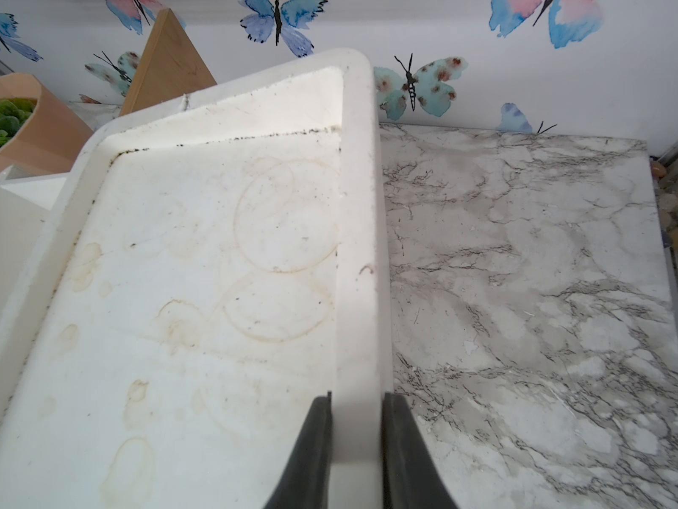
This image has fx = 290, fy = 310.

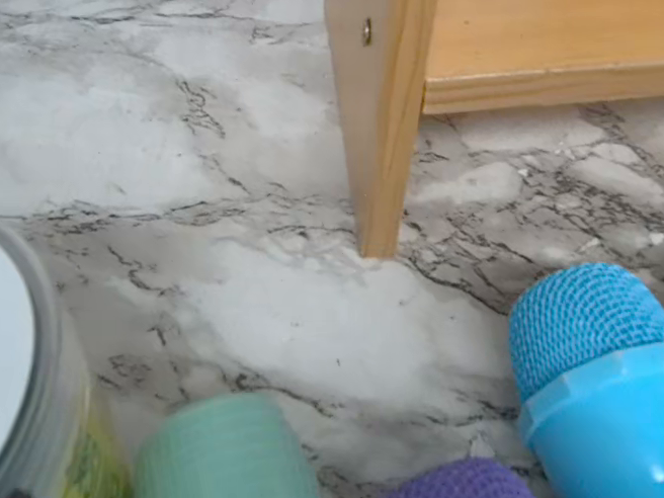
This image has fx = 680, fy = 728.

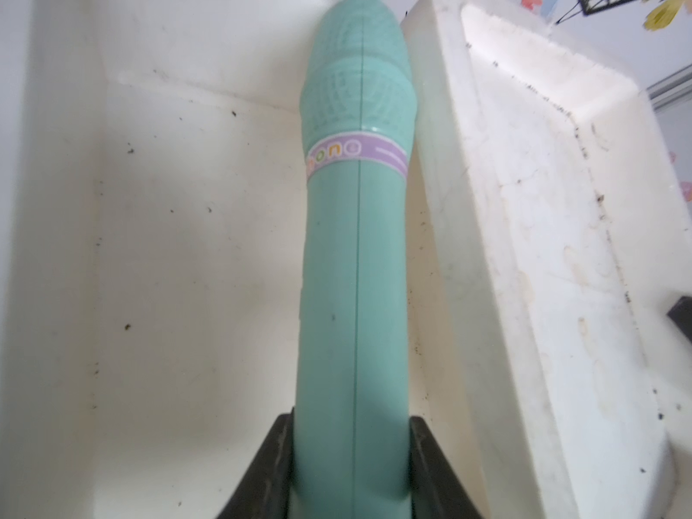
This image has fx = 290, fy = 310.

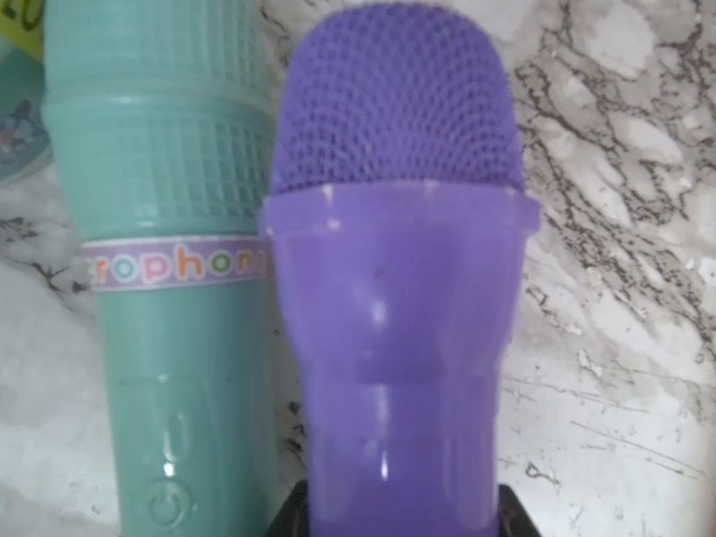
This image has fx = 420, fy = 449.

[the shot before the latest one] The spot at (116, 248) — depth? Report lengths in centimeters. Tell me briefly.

Depth: 12.7 centimetres.

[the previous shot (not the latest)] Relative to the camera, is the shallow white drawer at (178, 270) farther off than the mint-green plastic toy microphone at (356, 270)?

Yep.

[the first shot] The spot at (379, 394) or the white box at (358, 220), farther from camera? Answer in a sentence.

That's the white box at (358, 220).

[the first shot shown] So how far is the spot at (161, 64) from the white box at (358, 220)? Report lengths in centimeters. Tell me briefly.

Approximately 25.8 centimetres.

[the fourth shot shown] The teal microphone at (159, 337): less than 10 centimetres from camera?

Yep.

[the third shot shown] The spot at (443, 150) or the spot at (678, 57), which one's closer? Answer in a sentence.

The spot at (443, 150) is nearer the lens.

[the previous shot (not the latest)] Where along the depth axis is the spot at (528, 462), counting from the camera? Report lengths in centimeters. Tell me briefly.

Close to 8.6 centimetres.

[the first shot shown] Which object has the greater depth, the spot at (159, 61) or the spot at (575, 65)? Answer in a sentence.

The spot at (575, 65) is the more distant one.

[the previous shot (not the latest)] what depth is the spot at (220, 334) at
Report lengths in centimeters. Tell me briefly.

13.9 centimetres or so.

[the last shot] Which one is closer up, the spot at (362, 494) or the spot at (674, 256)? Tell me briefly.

The spot at (362, 494), it seems.

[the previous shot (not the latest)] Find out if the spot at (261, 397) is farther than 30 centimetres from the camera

Nope.

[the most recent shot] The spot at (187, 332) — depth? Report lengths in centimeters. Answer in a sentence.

I'd say 8.4 centimetres.

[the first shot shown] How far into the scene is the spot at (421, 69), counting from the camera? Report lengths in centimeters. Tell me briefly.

Approximately 39.2 centimetres.

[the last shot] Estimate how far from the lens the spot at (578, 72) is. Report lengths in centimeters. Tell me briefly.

Roughly 12.3 centimetres.

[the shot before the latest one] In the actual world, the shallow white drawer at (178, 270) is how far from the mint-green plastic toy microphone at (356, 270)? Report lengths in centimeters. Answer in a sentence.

That's roughly 10.0 centimetres.

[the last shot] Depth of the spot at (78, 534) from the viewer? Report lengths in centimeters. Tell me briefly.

About 12.1 centimetres from the camera.

